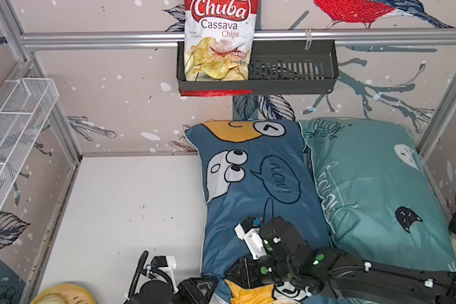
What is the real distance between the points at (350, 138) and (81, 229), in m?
0.840
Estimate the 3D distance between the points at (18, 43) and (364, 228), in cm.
98.7
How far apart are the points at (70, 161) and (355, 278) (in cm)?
104.5
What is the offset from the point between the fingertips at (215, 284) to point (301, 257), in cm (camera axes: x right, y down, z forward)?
16.5, -8.9, -14.2
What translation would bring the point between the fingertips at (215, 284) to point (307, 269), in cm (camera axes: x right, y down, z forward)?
16.9, -7.3, -16.9
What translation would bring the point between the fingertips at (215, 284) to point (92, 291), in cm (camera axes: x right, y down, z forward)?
-31.4, 4.6, 10.3
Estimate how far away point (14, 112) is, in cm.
89.1
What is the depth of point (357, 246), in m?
0.869
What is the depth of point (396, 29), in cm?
95.3
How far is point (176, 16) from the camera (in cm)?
94.4
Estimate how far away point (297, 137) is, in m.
1.171
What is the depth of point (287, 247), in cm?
65.7
